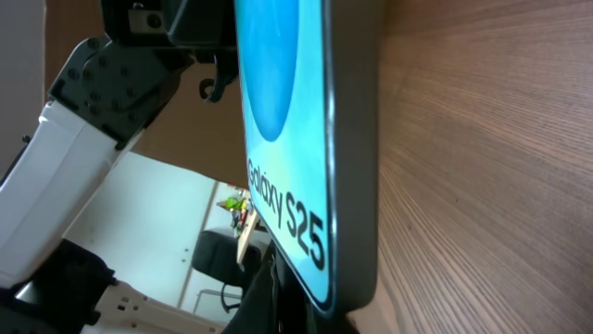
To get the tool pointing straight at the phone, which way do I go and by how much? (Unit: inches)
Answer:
0.1 in right / 1.9 in up
